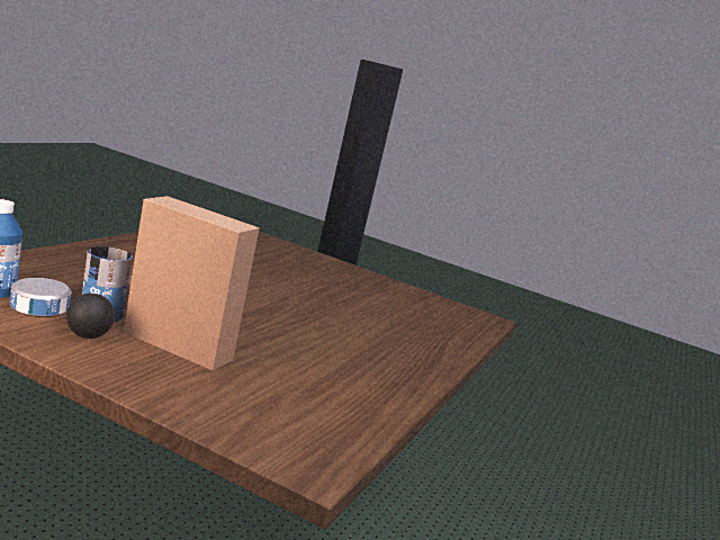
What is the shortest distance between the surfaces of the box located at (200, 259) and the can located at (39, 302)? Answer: Roughly 3.9 inches.
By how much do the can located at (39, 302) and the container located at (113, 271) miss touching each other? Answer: Roughly 0.6 inches.
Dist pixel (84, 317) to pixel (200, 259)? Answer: Roughly 7.2 inches.
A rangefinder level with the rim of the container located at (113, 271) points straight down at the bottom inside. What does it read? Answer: Roughly 3.9 inches.
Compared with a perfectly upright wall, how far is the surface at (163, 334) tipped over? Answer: Roughly 0°.
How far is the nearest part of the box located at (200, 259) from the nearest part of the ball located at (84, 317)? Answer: Roughly 0.9 inches.
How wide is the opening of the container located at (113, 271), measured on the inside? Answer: Roughly 2.5 inches.
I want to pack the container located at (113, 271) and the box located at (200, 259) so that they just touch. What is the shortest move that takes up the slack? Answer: Roughly 1.3 inches.
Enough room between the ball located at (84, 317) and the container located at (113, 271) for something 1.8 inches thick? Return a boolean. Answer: False
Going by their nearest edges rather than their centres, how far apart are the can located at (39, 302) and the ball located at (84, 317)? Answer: Roughly 1.7 inches.
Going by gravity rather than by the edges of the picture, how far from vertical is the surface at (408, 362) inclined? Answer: Roughly 90°.
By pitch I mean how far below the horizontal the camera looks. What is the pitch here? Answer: Roughly 16°.
